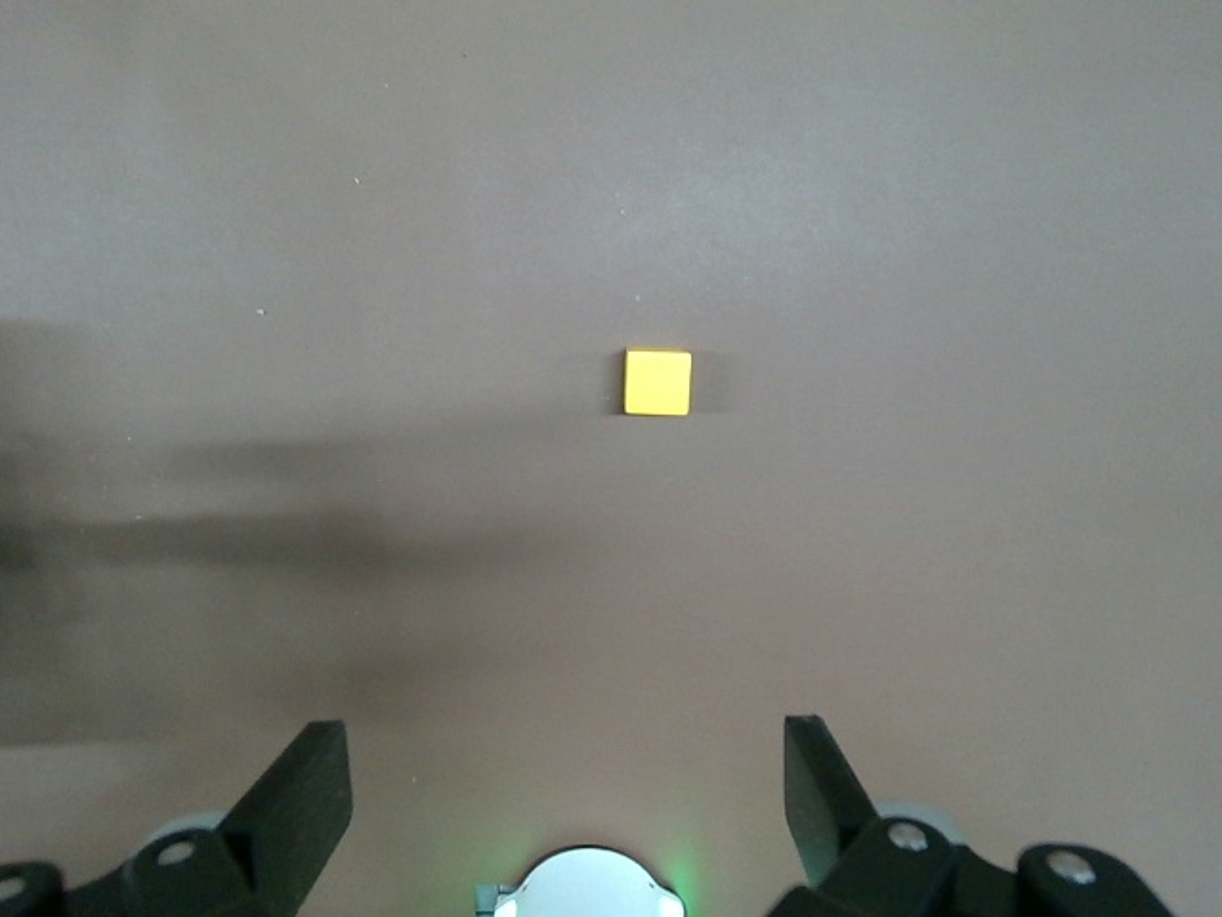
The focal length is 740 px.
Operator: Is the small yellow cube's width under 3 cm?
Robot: no
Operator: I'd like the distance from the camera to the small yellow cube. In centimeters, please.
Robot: 59.6
